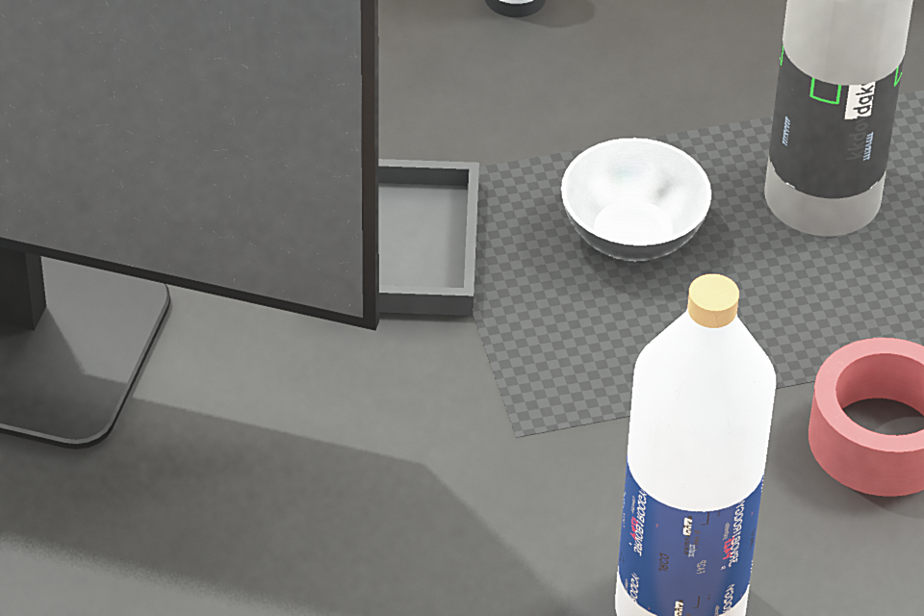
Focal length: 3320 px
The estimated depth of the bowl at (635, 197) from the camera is 8.2 feet.
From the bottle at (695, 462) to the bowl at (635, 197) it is 1.5 feet.
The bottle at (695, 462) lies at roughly 6.7 feet from the camera.
